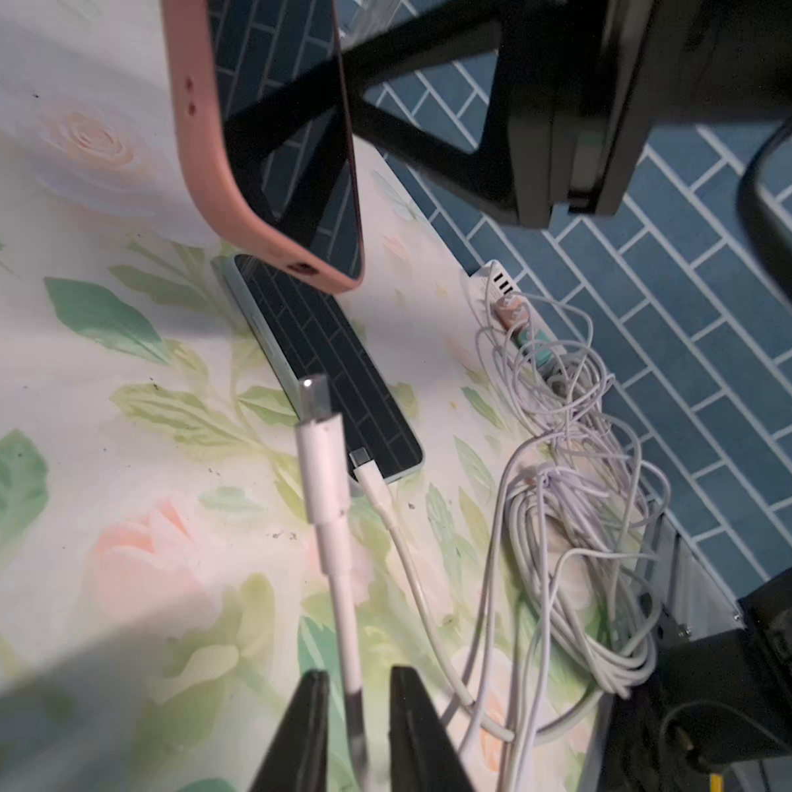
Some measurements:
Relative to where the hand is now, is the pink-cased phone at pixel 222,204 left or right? left
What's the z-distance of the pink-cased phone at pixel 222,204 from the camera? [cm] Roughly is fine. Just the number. 9
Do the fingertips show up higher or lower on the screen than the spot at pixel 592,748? higher
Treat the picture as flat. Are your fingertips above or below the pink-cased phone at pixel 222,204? below
